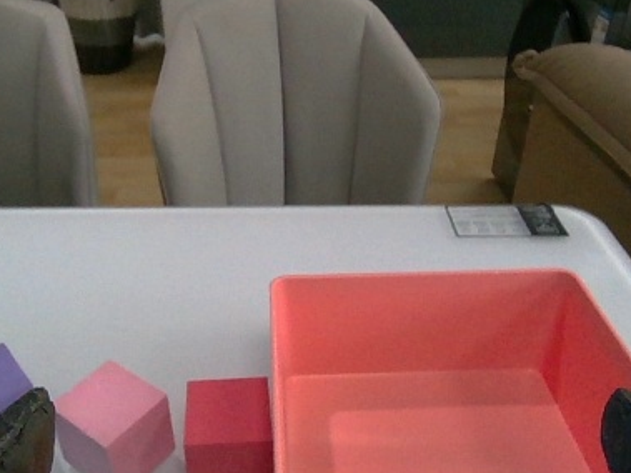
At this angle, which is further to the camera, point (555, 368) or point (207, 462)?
point (555, 368)

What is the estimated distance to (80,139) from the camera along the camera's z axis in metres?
1.028

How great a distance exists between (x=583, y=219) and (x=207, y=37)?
590mm

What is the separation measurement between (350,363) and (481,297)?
4.98 inches

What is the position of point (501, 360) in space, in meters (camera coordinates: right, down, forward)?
(0.165, 0.110, 0.595)

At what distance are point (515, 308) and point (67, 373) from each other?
0.395m

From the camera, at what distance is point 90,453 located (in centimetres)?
45.8

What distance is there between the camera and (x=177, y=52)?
3.219 ft

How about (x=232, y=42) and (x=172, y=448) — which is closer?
(x=172, y=448)

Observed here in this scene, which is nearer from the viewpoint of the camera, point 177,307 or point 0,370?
point 0,370

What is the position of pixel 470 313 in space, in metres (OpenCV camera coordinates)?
(0.129, 0.065, 0.564)

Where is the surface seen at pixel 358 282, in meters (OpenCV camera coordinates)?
(0.034, 0.037, 0.538)

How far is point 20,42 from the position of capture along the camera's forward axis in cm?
101.1

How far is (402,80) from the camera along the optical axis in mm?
1001

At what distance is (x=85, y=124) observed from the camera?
1.032 metres

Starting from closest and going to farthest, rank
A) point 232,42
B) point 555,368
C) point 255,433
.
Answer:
point 255,433 < point 555,368 < point 232,42

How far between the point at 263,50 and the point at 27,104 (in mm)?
385

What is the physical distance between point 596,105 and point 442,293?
97.9 centimetres

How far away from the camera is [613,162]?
1.336 meters

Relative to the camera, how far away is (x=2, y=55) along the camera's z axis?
1019 millimetres

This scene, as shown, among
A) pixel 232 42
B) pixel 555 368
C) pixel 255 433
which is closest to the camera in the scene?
pixel 255 433

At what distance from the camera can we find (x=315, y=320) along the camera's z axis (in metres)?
0.554

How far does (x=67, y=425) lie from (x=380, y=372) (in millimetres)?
270
